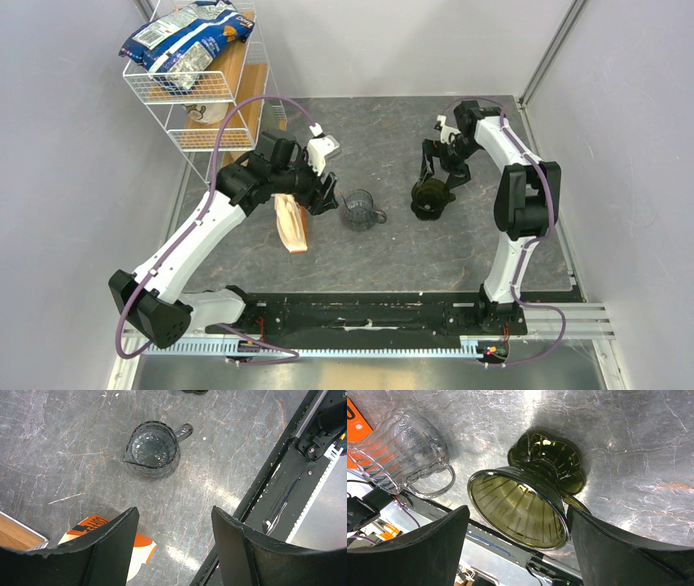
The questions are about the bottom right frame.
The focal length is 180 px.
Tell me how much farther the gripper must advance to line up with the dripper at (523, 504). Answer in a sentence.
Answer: The axial distance from the jaws to the dripper at (523, 504) is 0.9 in.
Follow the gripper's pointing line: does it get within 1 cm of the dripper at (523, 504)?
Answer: Nope.
